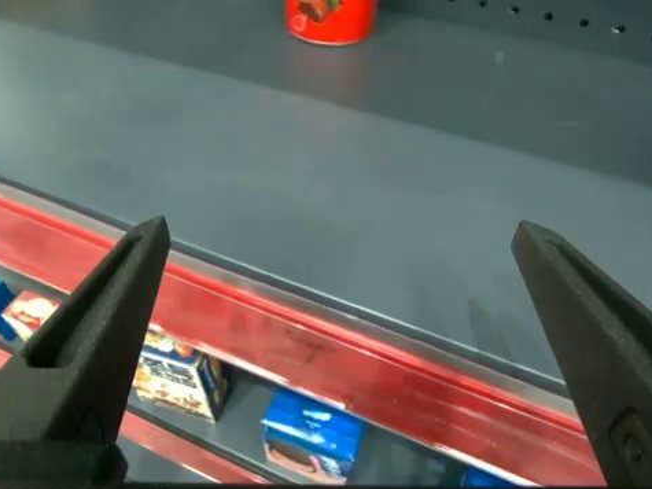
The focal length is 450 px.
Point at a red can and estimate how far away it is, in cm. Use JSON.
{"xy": [324, 26], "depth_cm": 30.1}
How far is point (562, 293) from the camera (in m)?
0.099
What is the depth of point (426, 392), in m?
0.163
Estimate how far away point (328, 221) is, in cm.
19.6
